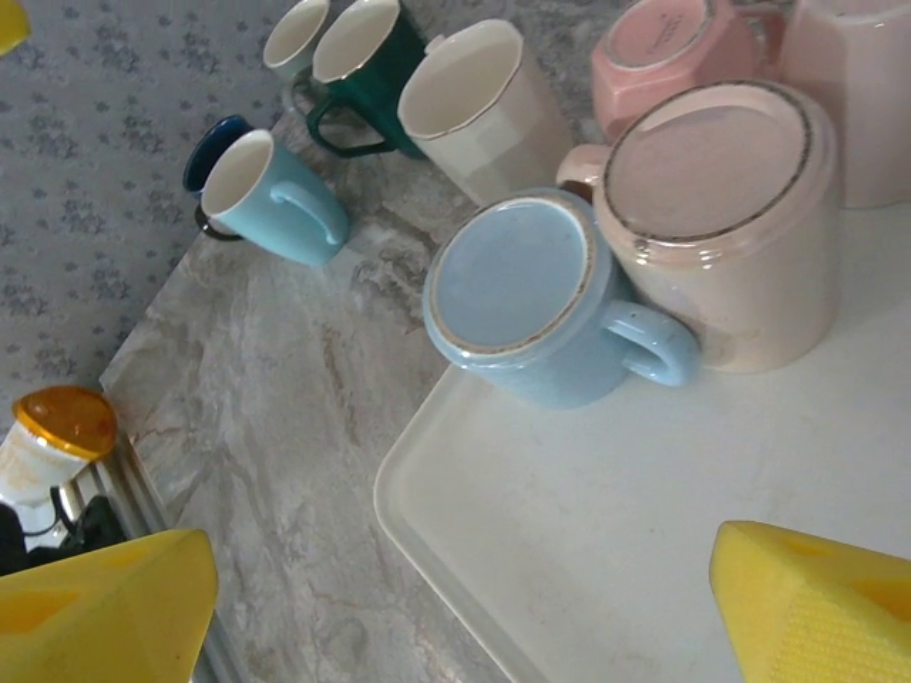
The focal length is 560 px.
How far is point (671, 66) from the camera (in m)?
0.24
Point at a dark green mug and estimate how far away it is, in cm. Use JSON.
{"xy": [367, 56], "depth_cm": 38.5}
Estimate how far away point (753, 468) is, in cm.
25.9
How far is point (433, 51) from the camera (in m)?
0.34
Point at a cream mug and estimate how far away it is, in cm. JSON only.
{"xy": [716, 192], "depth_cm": 19.7}
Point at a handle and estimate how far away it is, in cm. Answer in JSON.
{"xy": [662, 356], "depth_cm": 24.5}
